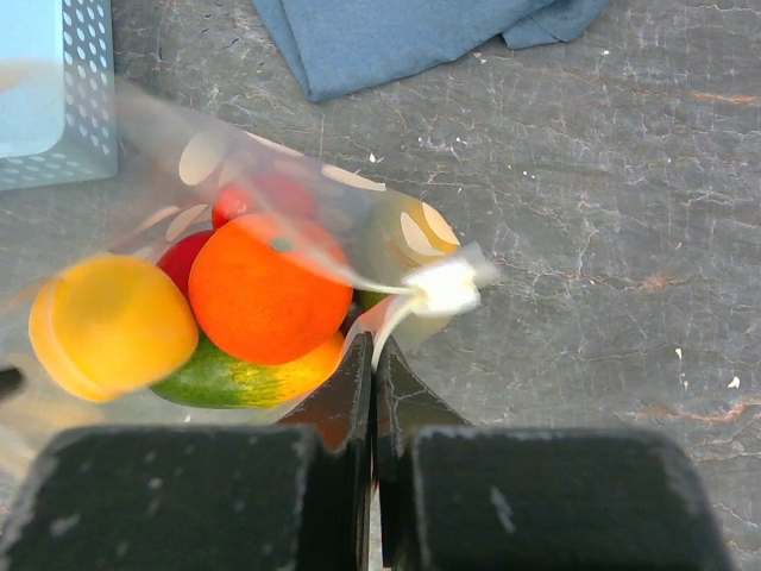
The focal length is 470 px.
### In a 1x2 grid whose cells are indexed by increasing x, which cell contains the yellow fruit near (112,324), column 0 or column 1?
column 0

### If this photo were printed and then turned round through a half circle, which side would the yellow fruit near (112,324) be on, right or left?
right

